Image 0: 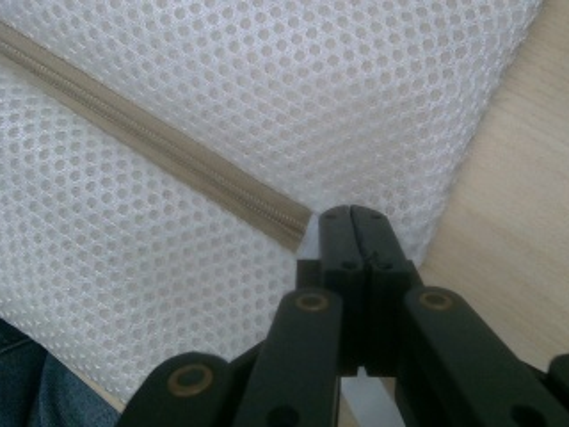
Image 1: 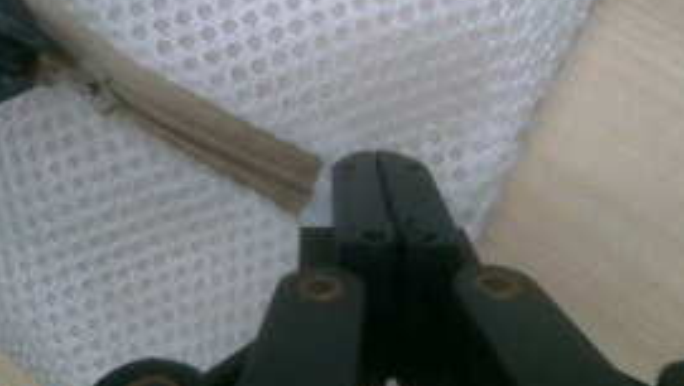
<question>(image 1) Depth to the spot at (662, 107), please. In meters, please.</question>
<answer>0.105 metres</answer>
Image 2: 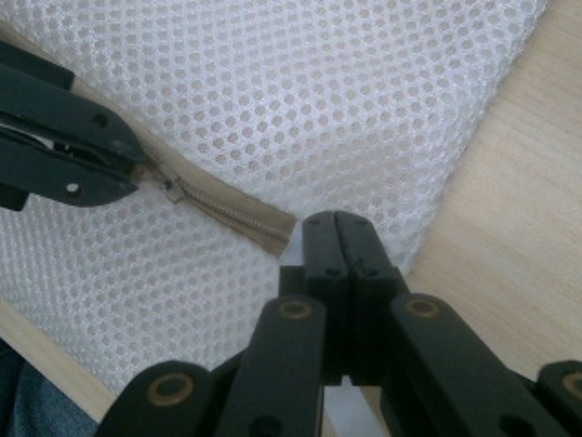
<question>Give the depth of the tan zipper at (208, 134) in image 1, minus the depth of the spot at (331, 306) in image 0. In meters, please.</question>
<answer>0.055 metres</answer>
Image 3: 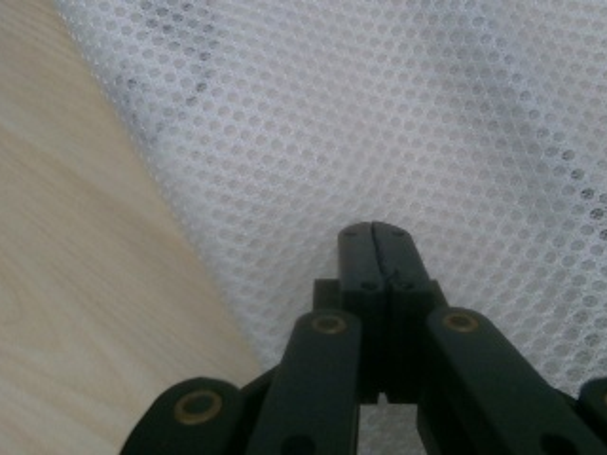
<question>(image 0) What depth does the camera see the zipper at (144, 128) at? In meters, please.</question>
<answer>0.110 metres</answer>
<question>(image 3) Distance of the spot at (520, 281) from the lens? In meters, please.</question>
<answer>0.095 metres</answer>
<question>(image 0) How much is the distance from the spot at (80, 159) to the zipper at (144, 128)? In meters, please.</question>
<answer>0.020 metres</answer>
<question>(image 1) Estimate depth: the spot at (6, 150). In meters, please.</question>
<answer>0.124 metres</answer>
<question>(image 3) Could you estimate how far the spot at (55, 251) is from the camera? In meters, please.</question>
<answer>0.136 metres</answer>
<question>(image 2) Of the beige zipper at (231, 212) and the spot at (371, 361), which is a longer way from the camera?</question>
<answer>the beige zipper at (231, 212)</answer>
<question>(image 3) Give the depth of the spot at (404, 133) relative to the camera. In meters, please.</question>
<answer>0.116 metres</answer>
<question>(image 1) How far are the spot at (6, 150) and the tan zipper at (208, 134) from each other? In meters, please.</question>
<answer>0.050 metres</answer>
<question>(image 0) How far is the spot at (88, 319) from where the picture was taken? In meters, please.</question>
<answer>0.110 metres</answer>
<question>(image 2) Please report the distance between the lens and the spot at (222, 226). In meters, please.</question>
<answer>0.119 metres</answer>
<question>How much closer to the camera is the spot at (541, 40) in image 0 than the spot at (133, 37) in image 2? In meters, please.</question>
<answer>0.026 metres</answer>
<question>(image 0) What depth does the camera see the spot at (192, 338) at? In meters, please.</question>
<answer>0.104 metres</answer>
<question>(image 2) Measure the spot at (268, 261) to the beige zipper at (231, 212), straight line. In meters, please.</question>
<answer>0.018 metres</answer>
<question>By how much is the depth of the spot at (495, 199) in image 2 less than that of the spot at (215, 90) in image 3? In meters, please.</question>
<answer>0.030 metres</answer>
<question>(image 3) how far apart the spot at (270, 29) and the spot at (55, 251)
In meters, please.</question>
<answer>0.099 metres</answer>
